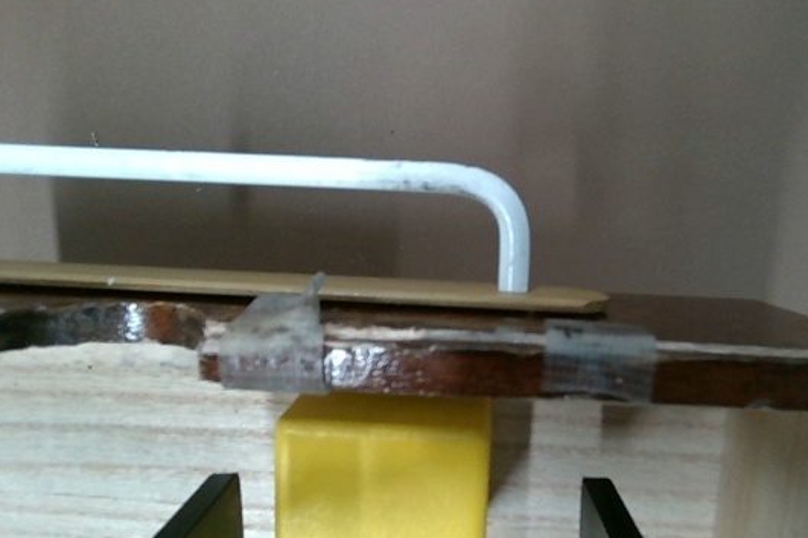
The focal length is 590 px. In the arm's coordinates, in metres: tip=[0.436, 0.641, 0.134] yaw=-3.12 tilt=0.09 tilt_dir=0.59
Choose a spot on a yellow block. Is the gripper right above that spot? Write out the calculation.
Yellow block: at (384, 508)
Where the gripper would land: (416, 493)
Offset right in the image ≈ -0.004 m
Offset up in the image ≈ 0.010 m (measured parallel to the ground, though from here the point appears below the landing spot)
Image right, in the arm's axes = (cos(yaw), sin(yaw)) = (cos(-3.12), sin(-3.12)) = (-1.000, -0.022)
Image up, in the arm's axes = (-sin(yaw), cos(yaw)) = (0.022, -1.000)
Move = offset right · image right + offset up · image up = -0.004 · (-1.000, -0.022) + 0.010 · (0.022, -1.000) = (0.004, -0.010) m
Target = tip + move = (0.436, 0.641) + (0.004, -0.010) = (0.440, 0.631) m
Distance to move = √(0.004² + (-0.010)²) = 0.011 m
Lined up (within 0.02 m)? 0.011 < 0.02, so yes
